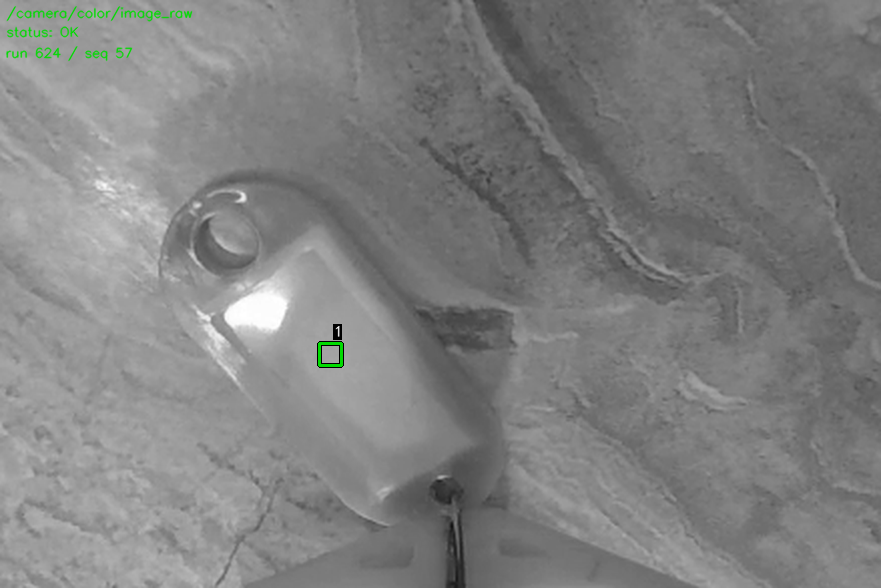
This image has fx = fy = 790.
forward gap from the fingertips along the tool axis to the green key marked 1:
0.8 cm
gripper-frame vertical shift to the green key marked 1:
Up by 2.3 cm
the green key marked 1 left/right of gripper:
Left
